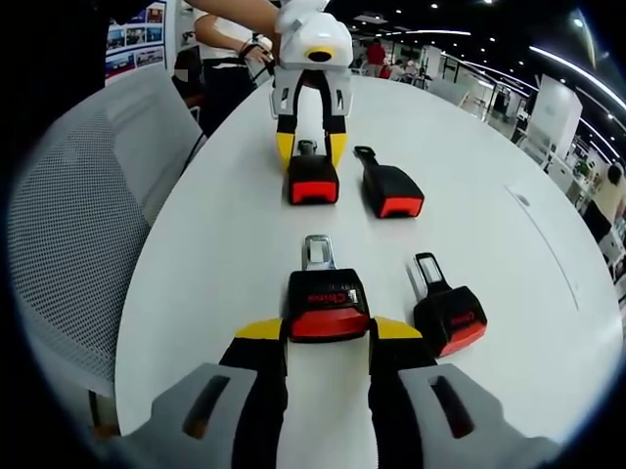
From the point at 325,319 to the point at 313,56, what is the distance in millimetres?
234

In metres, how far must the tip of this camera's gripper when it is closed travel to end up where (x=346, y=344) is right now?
0.022

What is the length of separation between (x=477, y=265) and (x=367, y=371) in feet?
0.533

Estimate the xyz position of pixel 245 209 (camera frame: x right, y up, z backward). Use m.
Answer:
(-0.082, 0.024, -0.213)

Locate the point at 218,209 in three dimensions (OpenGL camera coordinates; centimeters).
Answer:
(-11.4, 2.5, -21.2)

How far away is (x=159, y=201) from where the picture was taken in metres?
0.248

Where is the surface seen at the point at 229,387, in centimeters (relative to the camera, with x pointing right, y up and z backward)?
(-3.0, -5.1, -4.8)

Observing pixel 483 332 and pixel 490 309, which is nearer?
pixel 483 332

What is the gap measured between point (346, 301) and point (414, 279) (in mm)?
79

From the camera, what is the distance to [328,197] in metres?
0.210

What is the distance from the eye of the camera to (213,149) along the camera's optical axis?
1.040 ft

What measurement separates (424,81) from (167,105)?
208.99 inches

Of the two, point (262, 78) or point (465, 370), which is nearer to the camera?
point (465, 370)

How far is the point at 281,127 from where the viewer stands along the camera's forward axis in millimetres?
216

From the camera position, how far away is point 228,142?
33.7cm

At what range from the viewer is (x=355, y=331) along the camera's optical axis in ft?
0.377

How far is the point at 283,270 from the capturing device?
16.6cm

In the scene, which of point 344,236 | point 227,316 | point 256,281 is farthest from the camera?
point 344,236

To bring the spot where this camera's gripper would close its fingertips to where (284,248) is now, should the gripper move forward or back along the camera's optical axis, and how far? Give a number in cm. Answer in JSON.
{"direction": "forward", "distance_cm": 5.6}

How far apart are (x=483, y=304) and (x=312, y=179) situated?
0.695 ft

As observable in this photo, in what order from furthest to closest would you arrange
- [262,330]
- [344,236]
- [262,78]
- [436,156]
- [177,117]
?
1. [262,78]
2. [436,156]
3. [177,117]
4. [344,236]
5. [262,330]

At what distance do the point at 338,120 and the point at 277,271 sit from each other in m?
0.183

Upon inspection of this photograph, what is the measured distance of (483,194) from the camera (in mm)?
271

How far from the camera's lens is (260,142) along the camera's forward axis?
1.092 feet

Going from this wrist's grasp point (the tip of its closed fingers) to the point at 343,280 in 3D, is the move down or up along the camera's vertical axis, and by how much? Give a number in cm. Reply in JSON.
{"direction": "up", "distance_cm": 3.0}

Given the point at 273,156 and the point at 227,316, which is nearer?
the point at 227,316

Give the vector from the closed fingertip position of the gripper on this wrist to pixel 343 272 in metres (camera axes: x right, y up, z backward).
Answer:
(0.012, 0.034, -0.012)
